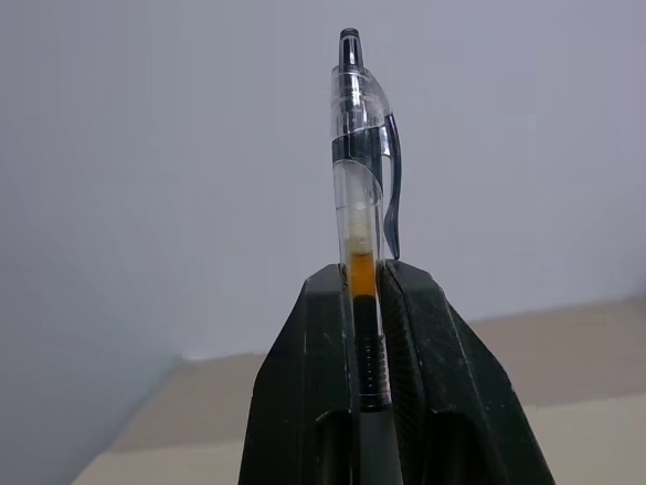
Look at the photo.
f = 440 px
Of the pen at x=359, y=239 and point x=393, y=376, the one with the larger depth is the pen at x=359, y=239.
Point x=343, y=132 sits 10.3 centimeters from the camera.
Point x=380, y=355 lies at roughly 8.9 centimeters from the camera.
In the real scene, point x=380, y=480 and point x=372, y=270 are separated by 4.1 centimeters, point to point.
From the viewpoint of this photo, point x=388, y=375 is 8.7 centimeters away.
